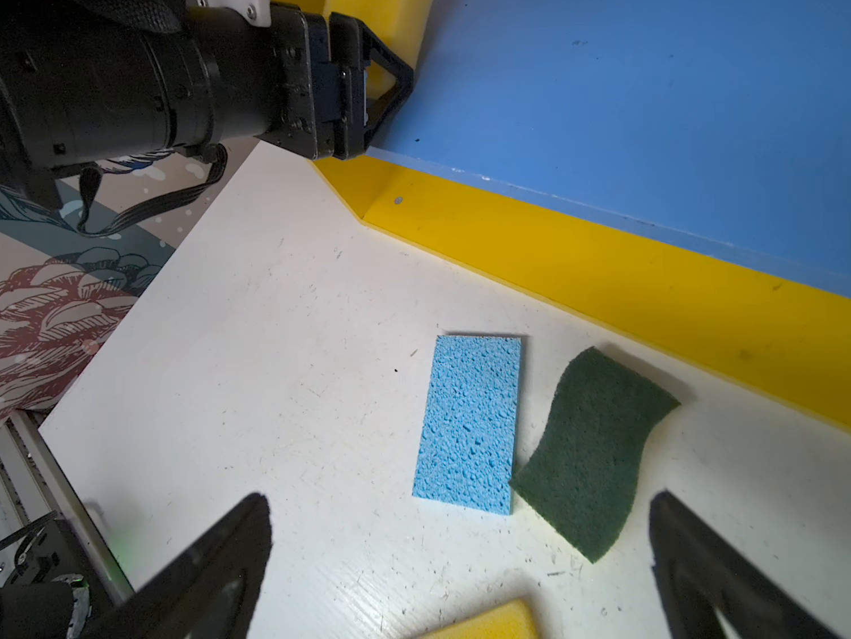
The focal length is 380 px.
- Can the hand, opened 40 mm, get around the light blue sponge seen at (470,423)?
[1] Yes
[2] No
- 2
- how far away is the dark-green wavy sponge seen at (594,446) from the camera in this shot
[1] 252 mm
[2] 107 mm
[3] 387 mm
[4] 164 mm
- 1
